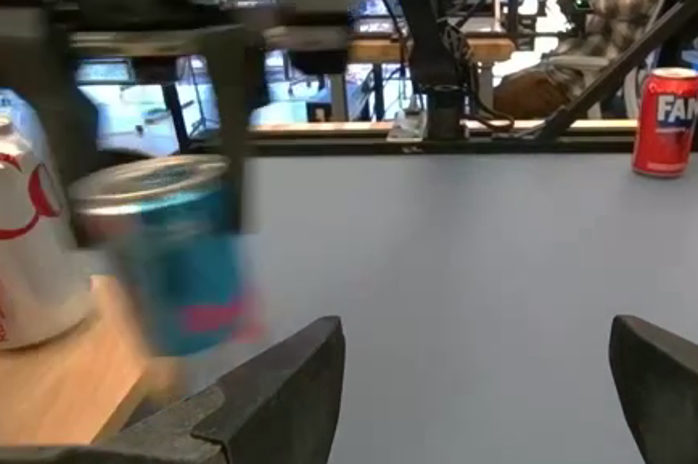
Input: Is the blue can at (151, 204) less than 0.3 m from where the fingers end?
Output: Yes.
